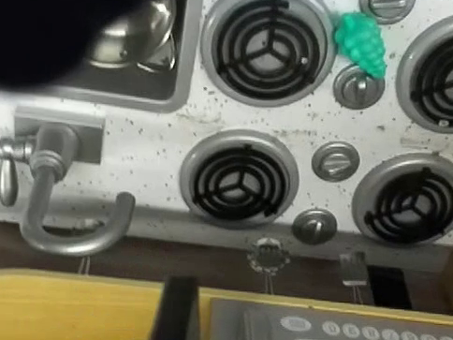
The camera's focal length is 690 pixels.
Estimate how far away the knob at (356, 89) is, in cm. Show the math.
Physical size ≈ 4.8 cm
Edges: (336, 80), (378, 100)
Size in pixels = √((378 − 336)² + (100 − 80)²) = 47 px
Distance = focal length × physical size / size in pixels = 690 × 4.8 / 47 = 70.5 cm
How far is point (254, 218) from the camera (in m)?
0.799
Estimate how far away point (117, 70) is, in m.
0.694
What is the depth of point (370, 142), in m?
0.747
